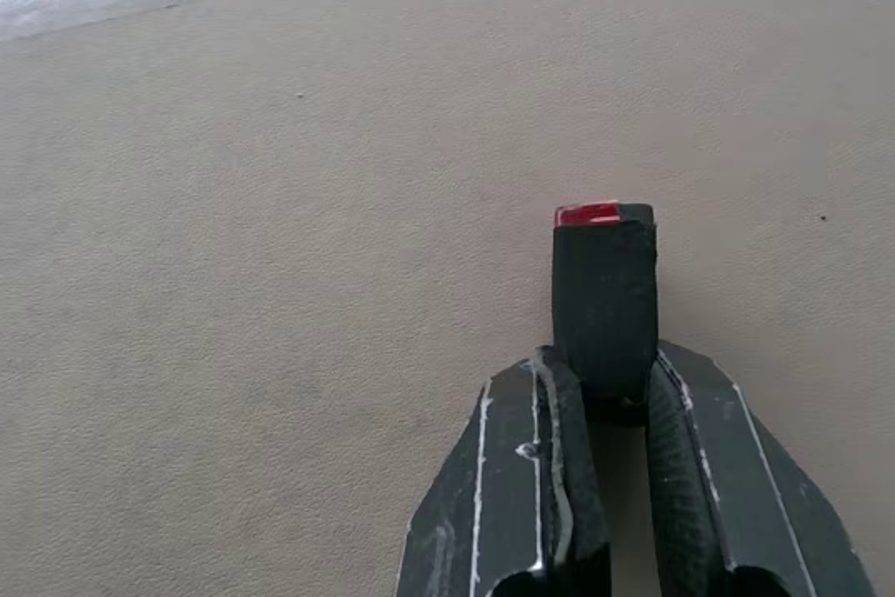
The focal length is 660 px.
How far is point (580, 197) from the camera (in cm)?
12.2
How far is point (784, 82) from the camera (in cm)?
13.4
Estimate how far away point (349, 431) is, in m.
0.104
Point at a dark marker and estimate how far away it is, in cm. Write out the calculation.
Position in the image: (604, 292)
Edge pixels: (605, 204), (605, 419)
Apparent size = 419 - 204 = 215 px
Physical size ~ 3.2 cm
Distance from the camera = focal length * physical size / apparent size = 660 * 3.2 / 215 = 9.8 cm
